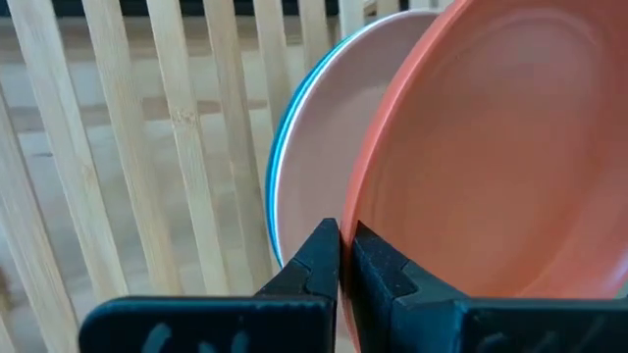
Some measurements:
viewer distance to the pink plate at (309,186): 168 millimeters
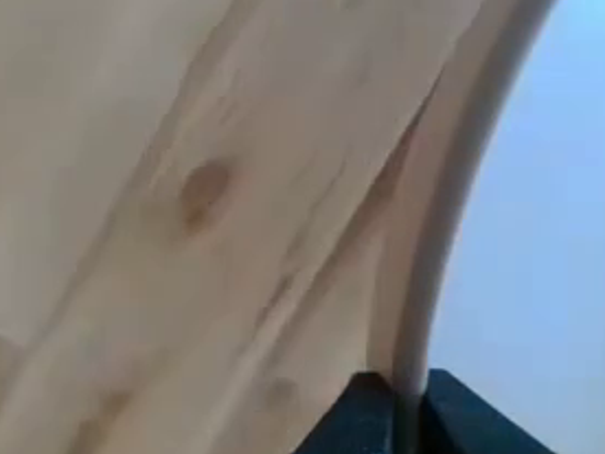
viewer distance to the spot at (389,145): 342 millimeters
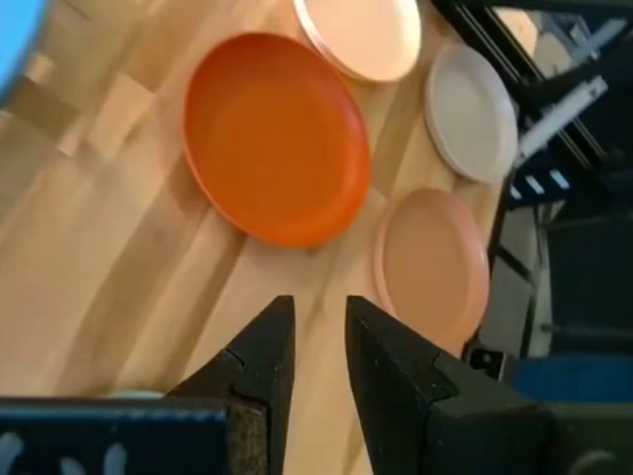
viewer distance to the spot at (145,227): 330 millimeters
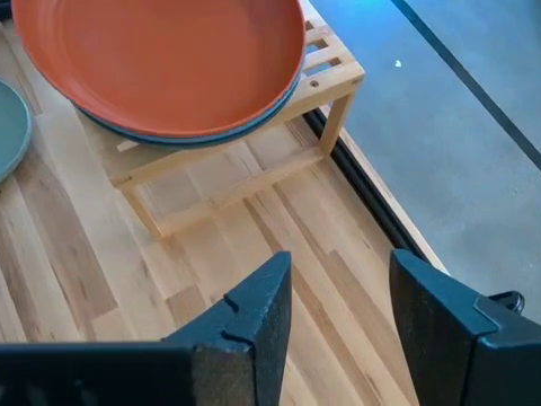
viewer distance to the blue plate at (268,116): 290 millimeters
